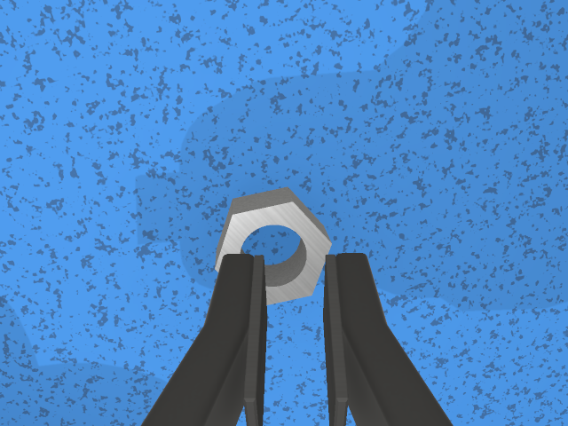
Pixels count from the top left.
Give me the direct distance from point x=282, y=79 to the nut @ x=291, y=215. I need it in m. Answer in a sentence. The straight-line distance between point x=282, y=79 and the nut @ x=291, y=215 is 0.034 m.
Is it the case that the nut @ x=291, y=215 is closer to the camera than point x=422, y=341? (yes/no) Yes.
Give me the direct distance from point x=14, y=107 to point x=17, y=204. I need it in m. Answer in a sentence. The straight-line distance between point x=14, y=107 and point x=17, y=204 is 0.025 m.
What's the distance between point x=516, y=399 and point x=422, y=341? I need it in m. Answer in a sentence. The distance from point x=516, y=399 to point x=422, y=341 is 0.039 m.
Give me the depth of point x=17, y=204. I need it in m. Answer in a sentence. Point x=17, y=204 is at a depth of 0.138 m.
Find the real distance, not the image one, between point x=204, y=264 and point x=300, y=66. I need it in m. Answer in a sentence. From point x=204, y=264 to point x=300, y=66 it is 0.058 m.
